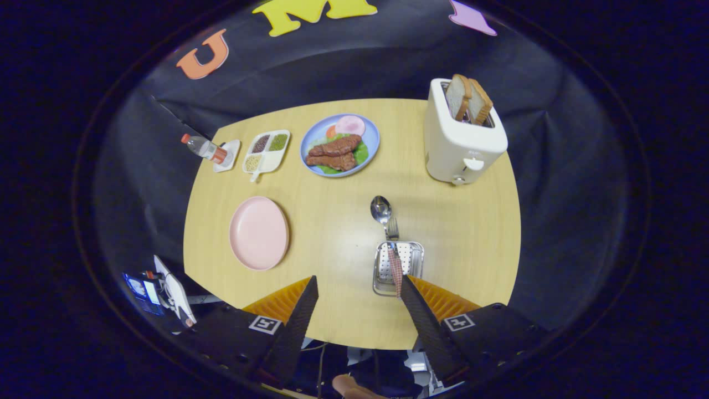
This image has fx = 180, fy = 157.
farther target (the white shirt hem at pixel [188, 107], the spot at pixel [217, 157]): Not in the image.
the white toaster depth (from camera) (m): 0.22
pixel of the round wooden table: [443, 233]
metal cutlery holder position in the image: [412, 260]
